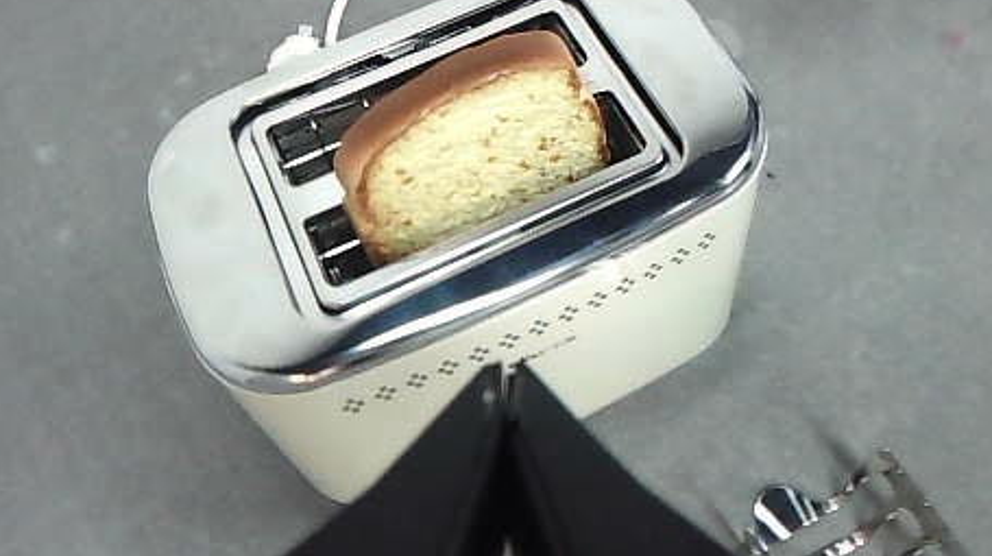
**Question:** What width must the gripper clear to close on the bread? Answer in cm. Answer in JSON.
**Answer:** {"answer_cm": 6.2}

**Question:** Tell me the distance between the camera and the toaster. Answer in cm. Answer in JSON.
**Answer:** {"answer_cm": 38.8}

**Question:** Give me the depth of the bread. Answer in cm. Answer in JSON.
**Answer:** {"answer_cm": 37.7}

**Question:** How far would I have to move to get from the bread at (496, 127) to the toaster at (602, 282) in a straight line? Answer in cm. Answer in JSON.
**Answer:** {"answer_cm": 7.4}

**Question:** real length of the bread? Answer in cm. Answer in JSON.
**Answer:** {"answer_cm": 10.0}

